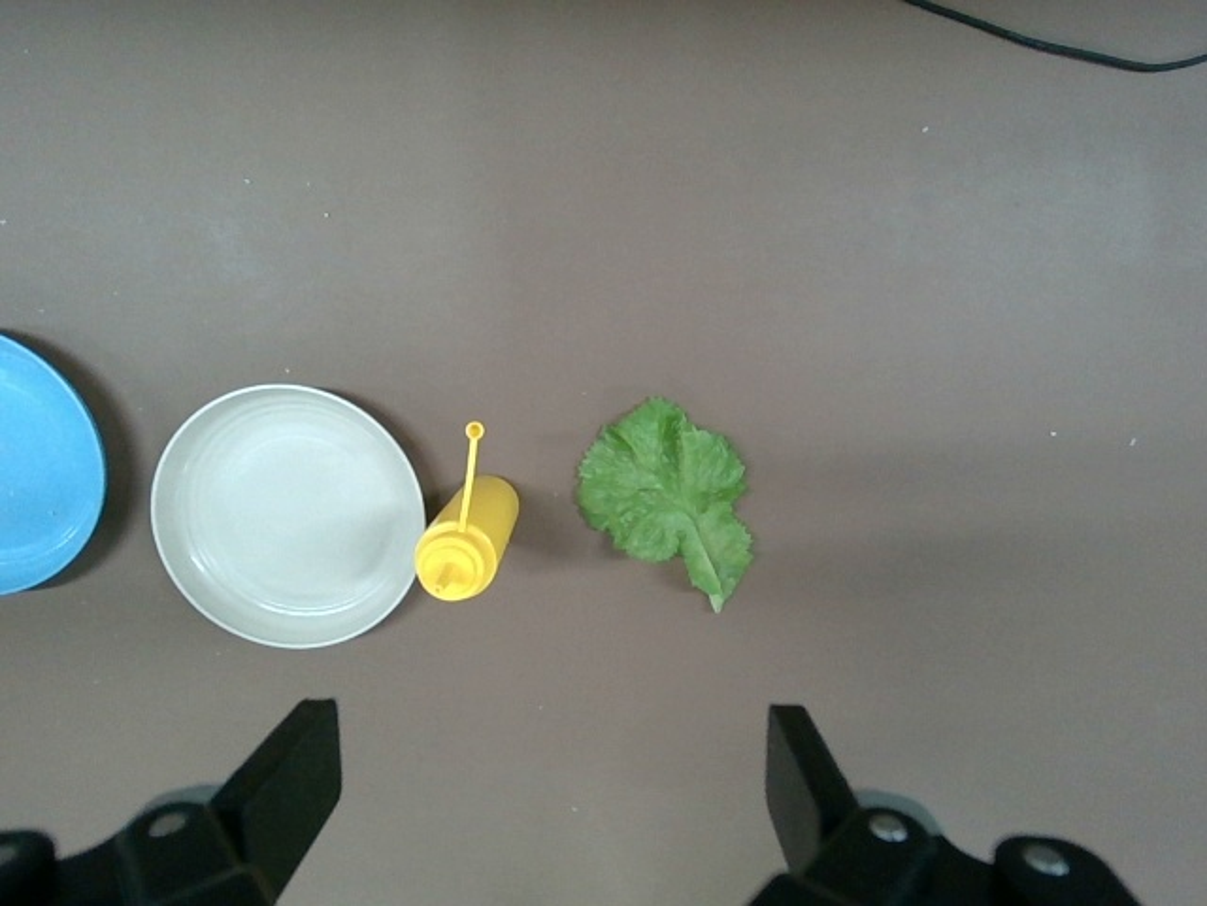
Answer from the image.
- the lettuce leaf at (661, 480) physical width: 14.3cm
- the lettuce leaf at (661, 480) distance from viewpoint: 54.6cm
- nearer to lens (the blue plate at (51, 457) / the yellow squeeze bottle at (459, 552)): the yellow squeeze bottle
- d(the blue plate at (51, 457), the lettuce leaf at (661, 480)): 44.4cm
